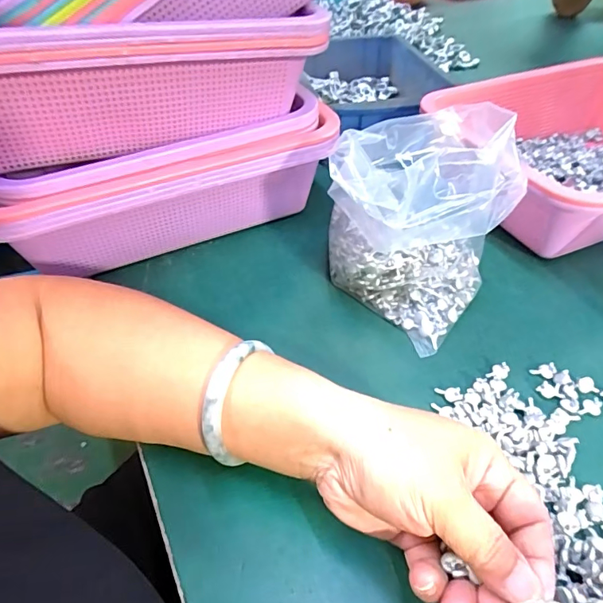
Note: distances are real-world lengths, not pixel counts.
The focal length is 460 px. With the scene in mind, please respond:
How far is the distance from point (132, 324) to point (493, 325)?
0.265 meters

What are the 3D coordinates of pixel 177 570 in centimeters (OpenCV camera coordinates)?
(-6.4, 13.9, 23.6)

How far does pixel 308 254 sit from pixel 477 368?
0.178m

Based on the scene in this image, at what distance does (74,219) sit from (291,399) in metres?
0.210

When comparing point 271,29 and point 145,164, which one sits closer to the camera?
point 271,29

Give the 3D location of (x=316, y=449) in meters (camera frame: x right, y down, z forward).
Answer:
(0.007, 0.070, 0.217)

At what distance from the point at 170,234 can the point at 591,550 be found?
1.145ft

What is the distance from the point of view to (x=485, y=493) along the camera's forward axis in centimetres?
20.9

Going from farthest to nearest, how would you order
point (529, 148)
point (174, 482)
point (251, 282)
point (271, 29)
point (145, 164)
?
point (529, 148) → point (251, 282) → point (145, 164) → point (271, 29) → point (174, 482)

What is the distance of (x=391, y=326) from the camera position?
14.07 inches

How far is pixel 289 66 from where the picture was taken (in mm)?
348

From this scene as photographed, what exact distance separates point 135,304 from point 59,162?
13.3cm

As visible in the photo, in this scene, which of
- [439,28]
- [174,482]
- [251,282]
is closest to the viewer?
[174,482]

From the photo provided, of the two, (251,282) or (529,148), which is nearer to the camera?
(251,282)

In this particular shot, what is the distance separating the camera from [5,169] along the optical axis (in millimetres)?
311

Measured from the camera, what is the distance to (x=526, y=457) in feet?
0.888

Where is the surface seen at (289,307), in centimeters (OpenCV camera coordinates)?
(-1.0, 0.5, 36.9)

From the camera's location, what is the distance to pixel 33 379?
0.253 m

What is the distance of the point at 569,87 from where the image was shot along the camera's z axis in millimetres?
526

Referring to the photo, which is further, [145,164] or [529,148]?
[529,148]

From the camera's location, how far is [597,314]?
366 millimetres

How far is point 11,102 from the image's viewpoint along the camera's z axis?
276mm

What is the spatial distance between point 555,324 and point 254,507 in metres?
0.263
